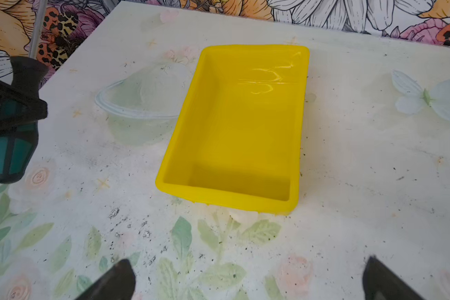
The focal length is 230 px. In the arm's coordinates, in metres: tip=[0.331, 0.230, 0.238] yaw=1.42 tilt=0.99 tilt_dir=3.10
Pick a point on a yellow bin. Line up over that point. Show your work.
Yellow bin: pixel (231, 157)
Going straight down, the gripper lands at: (277, 273)
Error right in the image ~ -0.060 m
Error up in the image ~ 0.150 m
Image right, in the arm's axes = (cos(yaw), sin(yaw)) = (cos(1.42), sin(1.42)) = (0.150, 0.989)
Image up, in the arm's axes = (-sin(yaw), cos(yaw)) = (-0.989, 0.150)
Move = error right * image right + error up * image up = -0.060 * (0.150, 0.989) + 0.150 * (-0.989, 0.150) = (-0.157, -0.037) m
New position = tip + move = (0.331, 0.230) + (-0.157, -0.037) = (0.174, 0.193) m
Distance to move = sqrt((-0.157)**2 + (-0.037)**2) = 0.161 m
Lined up before the move (within 0.02 m)? 0.161 >= 0.02, so no
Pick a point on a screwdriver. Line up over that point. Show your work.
Screwdriver: pixel (11, 143)
Going straight down, the gripper lands at: (277, 273)
Error right in the image ~ -0.209 m
Error up in the image ~ 0.094 m
Image right, in the arm's axes = (cos(yaw), sin(yaw)) = (cos(1.42), sin(1.42)) = (0.150, 0.989)
Image up, in the arm's axes = (-sin(yaw), cos(yaw)) = (-0.989, 0.150)
Move = error right * image right + error up * image up = -0.209 * (0.150, 0.989) + 0.094 * (-0.989, 0.150) = (-0.124, -0.193) m
New position = tip + move = (0.331, 0.230) + (-0.124, -0.193) = (0.207, 0.037) m
Distance to move = sqrt((-0.124)**2 + (-0.193)**2) = 0.229 m
Lined up before the move (within 0.02 m)? 0.229 >= 0.02, so no
